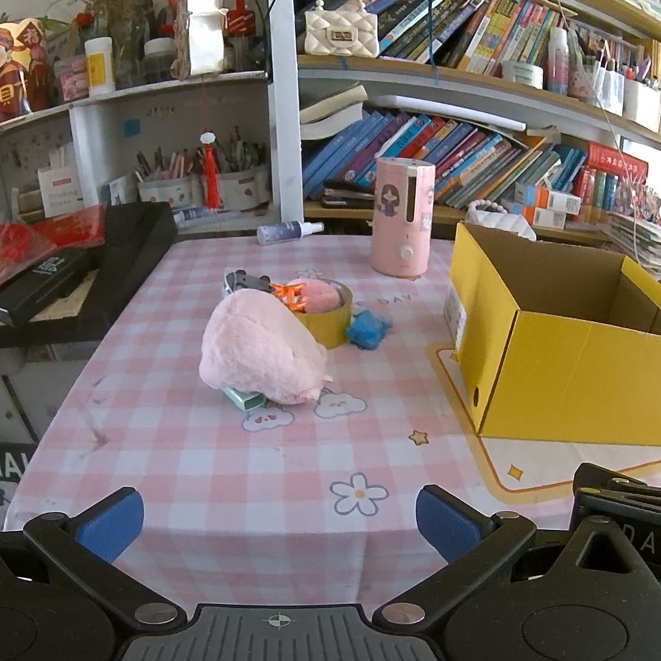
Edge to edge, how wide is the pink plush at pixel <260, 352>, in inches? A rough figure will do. approx. 4 inches
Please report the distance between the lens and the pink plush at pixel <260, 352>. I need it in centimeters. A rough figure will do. approx. 30 centimeters
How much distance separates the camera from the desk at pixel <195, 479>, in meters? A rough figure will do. approx. 0.30 meters
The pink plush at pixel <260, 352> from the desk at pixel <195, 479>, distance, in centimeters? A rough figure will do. approx. 10 centimeters
